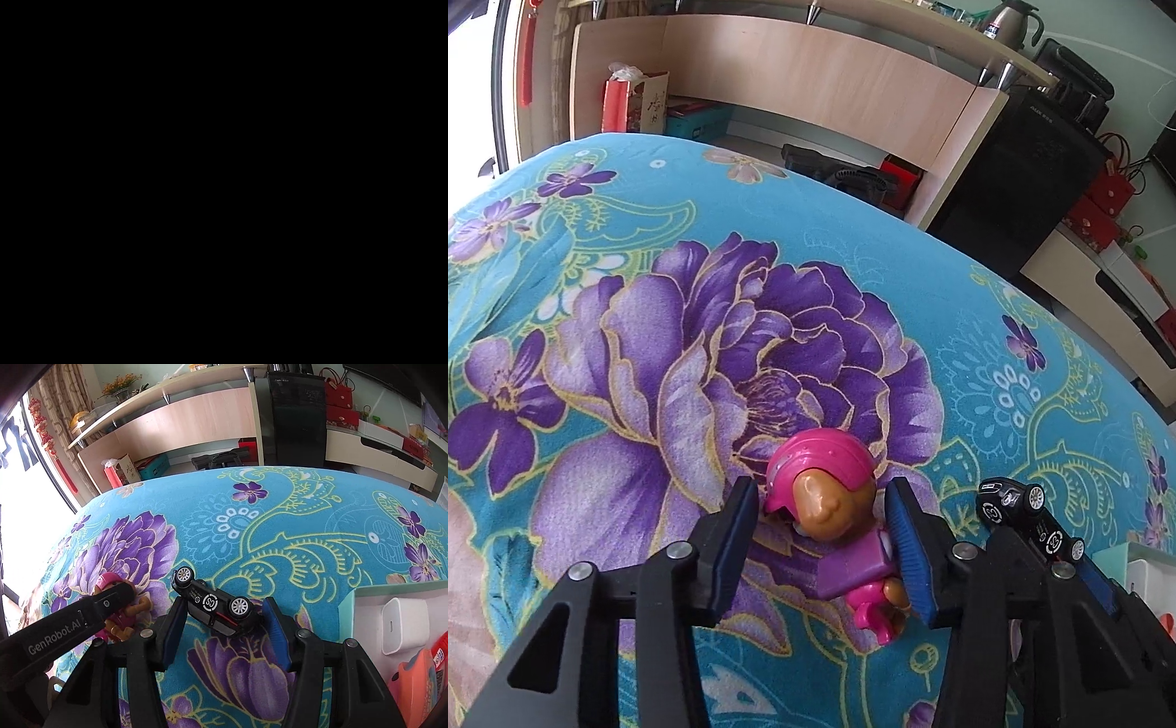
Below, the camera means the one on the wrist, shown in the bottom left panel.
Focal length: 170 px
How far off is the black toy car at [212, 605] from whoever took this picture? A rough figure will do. Maybe 4 in.
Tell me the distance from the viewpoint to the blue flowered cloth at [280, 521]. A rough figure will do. About 6 in.
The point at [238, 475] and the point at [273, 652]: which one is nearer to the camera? Looks like the point at [273, 652].
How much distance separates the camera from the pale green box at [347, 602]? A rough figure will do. 4 in, roughly.
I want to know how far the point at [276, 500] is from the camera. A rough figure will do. I'd estimate 7 in.
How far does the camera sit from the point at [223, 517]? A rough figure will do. 7 in from the camera.
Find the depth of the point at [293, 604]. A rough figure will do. Depth: 5 in.
